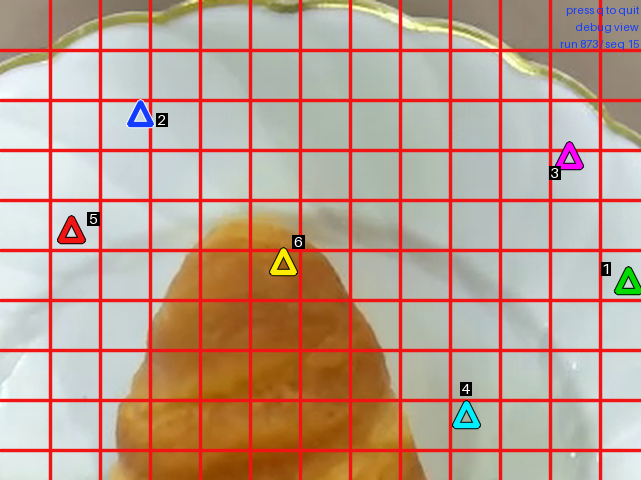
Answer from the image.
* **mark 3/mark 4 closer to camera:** Mark 3.
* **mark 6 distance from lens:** 11 cm.
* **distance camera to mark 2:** 11 cm.
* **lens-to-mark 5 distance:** 12 cm.
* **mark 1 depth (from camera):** 12 cm.
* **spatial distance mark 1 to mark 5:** 10 cm.
